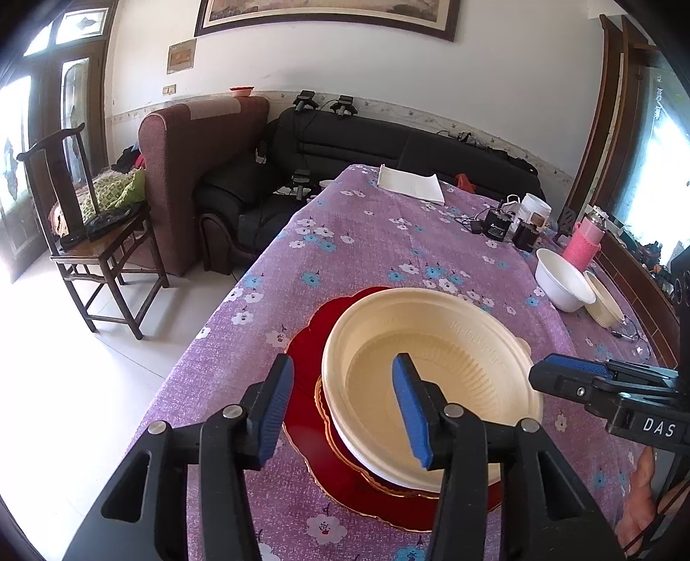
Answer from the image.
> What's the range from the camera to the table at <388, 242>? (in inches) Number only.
16
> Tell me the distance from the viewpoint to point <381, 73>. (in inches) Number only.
50
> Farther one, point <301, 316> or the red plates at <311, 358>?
point <301, 316>
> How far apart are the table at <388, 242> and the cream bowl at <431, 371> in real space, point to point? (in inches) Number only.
10
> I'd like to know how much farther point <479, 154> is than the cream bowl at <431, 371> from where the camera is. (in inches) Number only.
46
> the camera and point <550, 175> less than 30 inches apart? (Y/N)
N
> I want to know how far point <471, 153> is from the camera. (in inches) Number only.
53
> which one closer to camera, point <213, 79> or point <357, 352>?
point <357, 352>
